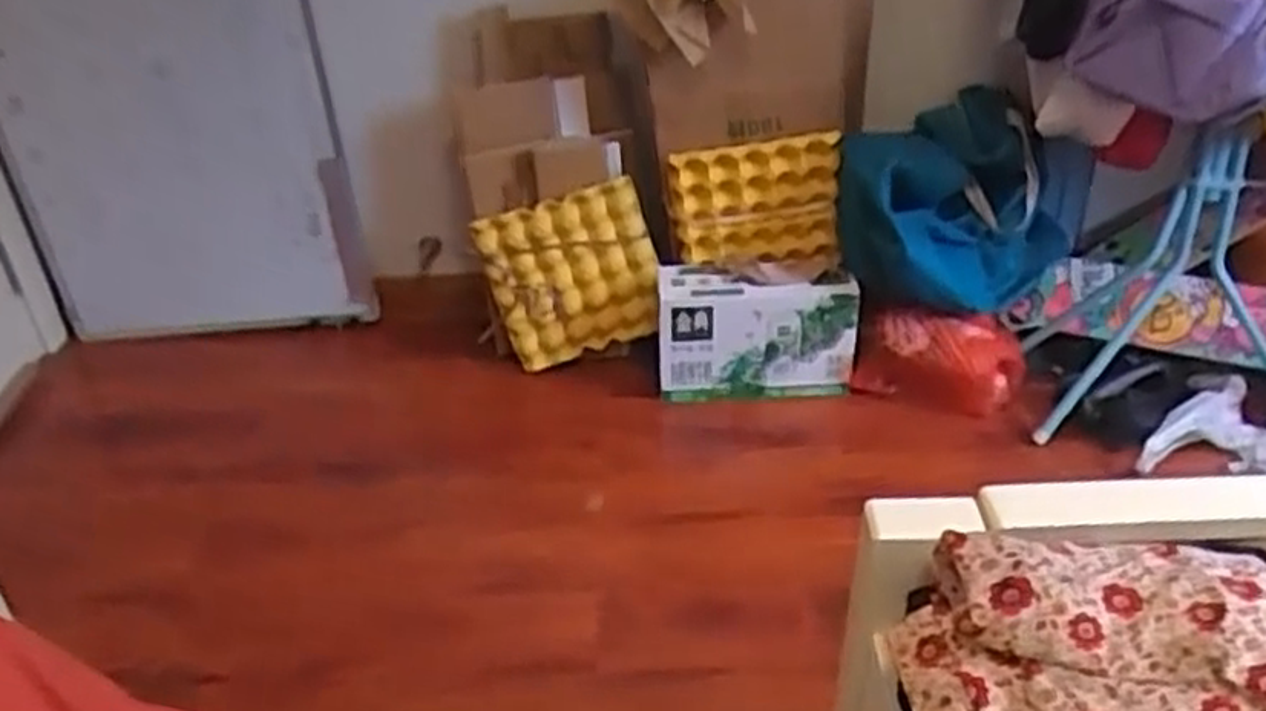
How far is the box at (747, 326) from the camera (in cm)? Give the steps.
Edge pixels: (658, 334), (857, 334)
Actual span ~ 33.7 cm
Span in pixels = 857 - 658 = 199 px
Focal length ~ 1050 px
Distance = focal length * actual span / span in pixels = 1050 * 33.7 / 199 = 177.8 cm
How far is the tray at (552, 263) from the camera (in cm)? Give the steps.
Edge pixels: (491, 304), (655, 252)
Actual span ~ 30.0 cm
Span in pixels = sqrt((655 - 491)**2 + (304 - 252)**2) = 172 px
Distance = focal length * actual span / span in pixels = 1050 * 30.0 / 172 = 183.1 cm
